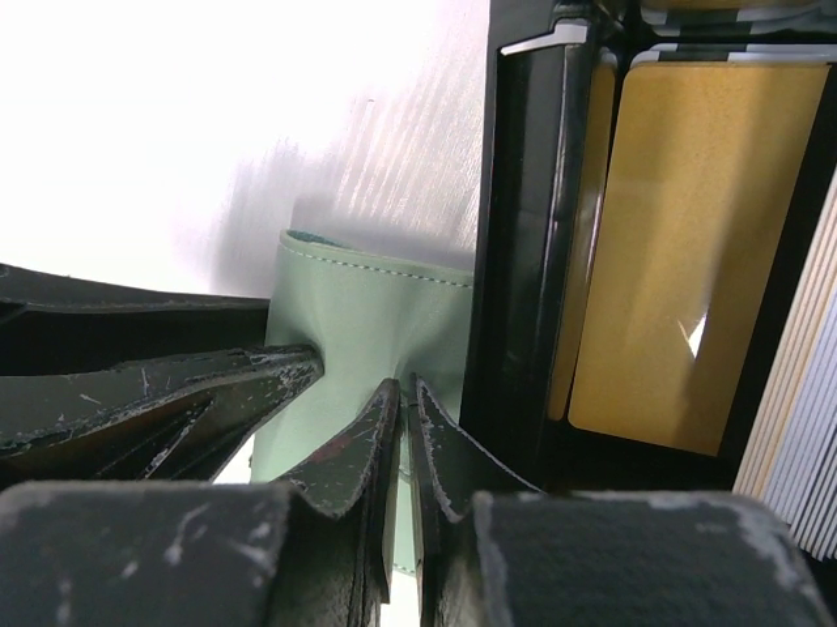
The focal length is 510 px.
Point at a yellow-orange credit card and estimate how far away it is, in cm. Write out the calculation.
Location: (693, 248)
Edges: (650, 441), (729, 63)
Size in pixels = sqrt((729 - 650)^2 + (441 - 63)^2) = 386 px
Real size ≈ 8.7 cm
Distance from the camera = focal length * real size / size in pixels = 510 * 8.7 / 386 = 11.5 cm
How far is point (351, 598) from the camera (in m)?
0.060
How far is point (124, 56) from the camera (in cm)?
16.4
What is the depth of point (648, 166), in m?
0.110
